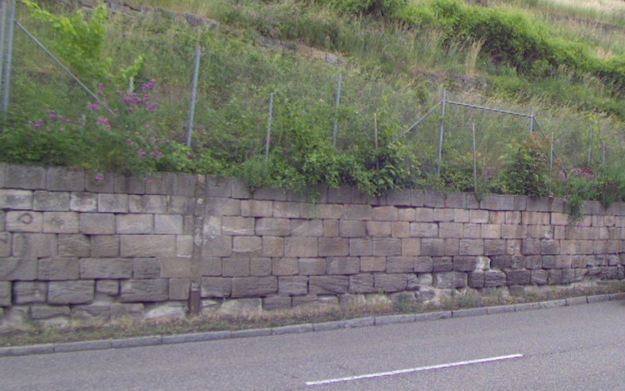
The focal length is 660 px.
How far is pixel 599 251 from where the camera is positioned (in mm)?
14371

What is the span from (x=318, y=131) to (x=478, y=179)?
313cm

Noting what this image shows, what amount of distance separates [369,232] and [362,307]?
1289mm

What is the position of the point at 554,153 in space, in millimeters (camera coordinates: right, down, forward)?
(5697, -981, 15027)

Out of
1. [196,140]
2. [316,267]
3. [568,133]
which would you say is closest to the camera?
[316,267]

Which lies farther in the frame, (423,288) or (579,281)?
(579,281)

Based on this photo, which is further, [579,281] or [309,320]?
[579,281]

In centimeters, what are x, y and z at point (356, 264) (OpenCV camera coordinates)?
(75, 112, 1122)

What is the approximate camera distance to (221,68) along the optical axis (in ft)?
39.2

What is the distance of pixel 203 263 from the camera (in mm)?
10240

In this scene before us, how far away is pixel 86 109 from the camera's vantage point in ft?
31.3

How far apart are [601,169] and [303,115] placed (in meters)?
7.75

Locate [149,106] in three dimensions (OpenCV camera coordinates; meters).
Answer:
(-2.26, -1.20, 10.01)

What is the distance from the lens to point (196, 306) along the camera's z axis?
10149mm

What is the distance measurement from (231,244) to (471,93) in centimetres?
878

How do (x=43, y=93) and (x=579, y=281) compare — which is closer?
(x=43, y=93)

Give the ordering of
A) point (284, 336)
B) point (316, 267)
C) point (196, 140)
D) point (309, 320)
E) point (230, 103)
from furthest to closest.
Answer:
point (230, 103) → point (196, 140) → point (316, 267) → point (309, 320) → point (284, 336)

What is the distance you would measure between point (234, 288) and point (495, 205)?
5397 mm

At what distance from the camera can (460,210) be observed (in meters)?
12.2

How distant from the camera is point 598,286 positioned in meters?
13.8

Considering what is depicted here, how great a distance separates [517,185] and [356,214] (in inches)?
152

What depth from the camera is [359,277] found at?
37.0 feet

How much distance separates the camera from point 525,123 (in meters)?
16.7
